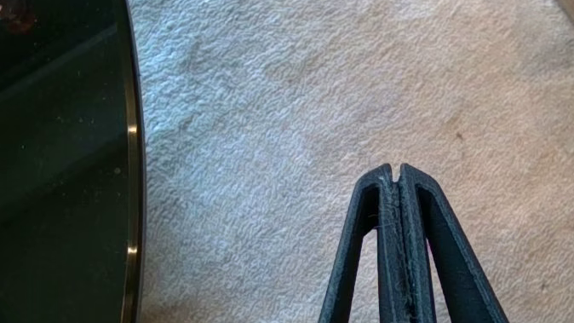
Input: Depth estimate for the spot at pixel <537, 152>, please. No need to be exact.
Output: 662 millimeters.
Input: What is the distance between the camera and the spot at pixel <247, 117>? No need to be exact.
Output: 704 millimeters.
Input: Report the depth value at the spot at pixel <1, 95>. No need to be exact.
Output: 255 millimeters.
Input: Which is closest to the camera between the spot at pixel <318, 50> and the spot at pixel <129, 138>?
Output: The spot at pixel <129, 138>.
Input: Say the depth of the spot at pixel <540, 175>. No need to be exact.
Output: 656 millimeters.
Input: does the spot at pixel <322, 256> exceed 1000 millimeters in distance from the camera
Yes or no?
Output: No.
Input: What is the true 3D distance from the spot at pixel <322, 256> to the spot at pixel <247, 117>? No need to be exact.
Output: 193 millimeters.
